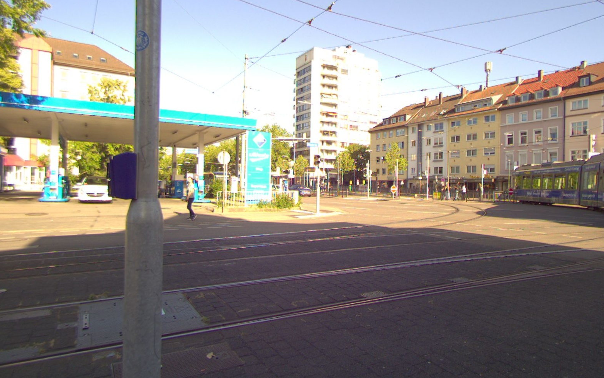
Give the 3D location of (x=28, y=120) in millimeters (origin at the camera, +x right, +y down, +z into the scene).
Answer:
(-16982, -4081, 23952)

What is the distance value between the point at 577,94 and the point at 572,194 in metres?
35.1

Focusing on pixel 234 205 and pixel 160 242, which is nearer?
pixel 160 242

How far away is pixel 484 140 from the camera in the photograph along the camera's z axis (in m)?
64.6

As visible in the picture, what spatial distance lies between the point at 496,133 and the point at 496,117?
8.50 feet

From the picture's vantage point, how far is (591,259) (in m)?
7.00

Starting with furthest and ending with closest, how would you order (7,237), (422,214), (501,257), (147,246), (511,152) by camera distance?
(511,152) > (422,214) > (7,237) > (147,246) > (501,257)

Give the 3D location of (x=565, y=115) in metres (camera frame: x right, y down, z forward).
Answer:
(37.84, -10.15, 53.53)

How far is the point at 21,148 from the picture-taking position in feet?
159

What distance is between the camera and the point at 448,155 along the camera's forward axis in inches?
2805

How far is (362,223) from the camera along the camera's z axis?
12696mm

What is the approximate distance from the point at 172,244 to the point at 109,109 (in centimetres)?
1522

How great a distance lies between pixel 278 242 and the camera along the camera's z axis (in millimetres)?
8545

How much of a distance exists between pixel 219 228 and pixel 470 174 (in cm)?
6288

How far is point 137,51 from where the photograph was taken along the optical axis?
1.66 meters

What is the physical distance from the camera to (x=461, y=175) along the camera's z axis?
68.8m

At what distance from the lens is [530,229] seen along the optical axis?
38.0 feet

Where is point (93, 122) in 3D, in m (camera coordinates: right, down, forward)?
(-13.08, -4.02, 24.08)

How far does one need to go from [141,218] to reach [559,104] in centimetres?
6032

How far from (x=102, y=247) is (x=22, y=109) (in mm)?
17216

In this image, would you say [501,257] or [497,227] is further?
[497,227]

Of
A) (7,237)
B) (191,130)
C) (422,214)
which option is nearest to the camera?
(7,237)

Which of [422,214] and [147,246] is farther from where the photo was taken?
[422,214]
